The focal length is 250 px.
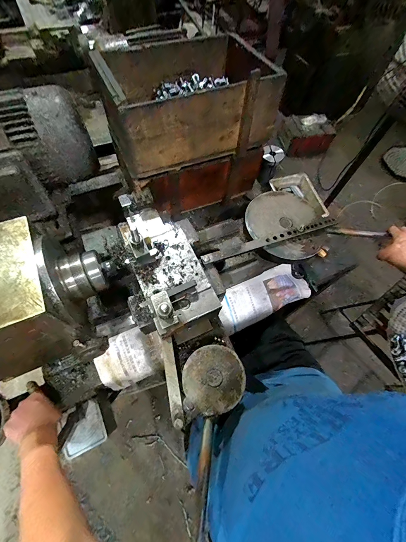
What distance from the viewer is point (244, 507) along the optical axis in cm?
23.3

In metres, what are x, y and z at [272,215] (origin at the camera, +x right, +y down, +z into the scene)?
(0.165, -0.131, 0.586)

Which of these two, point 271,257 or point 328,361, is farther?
point 328,361

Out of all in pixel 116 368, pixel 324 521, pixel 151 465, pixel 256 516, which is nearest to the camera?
pixel 324 521

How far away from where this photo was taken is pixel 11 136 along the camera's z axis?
0.472 m

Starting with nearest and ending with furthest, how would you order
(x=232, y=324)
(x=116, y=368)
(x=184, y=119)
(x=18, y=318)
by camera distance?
(x=18, y=318) < (x=184, y=119) < (x=116, y=368) < (x=232, y=324)

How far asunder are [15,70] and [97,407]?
45.48 inches

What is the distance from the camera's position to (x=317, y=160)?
7.495ft

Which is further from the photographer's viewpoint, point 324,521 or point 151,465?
point 151,465

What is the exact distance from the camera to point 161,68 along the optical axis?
23.70 inches

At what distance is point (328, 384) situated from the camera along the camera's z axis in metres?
0.535

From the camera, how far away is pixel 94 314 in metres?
0.491

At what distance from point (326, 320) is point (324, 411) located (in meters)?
1.227

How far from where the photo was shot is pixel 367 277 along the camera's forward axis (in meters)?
1.521

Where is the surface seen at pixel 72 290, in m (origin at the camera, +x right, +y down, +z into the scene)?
(-0.195, 0.029, 0.369)

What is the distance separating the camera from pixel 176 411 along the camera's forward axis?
365 millimetres

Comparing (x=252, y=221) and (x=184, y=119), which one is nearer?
(x=184, y=119)

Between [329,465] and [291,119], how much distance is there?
2250 millimetres

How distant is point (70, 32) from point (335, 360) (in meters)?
1.761

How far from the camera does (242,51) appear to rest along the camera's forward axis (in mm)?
581

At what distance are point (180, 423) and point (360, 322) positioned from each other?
0.623 metres

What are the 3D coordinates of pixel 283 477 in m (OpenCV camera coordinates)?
(0.074, 0.189, 0.226)

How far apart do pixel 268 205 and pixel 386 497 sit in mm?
532
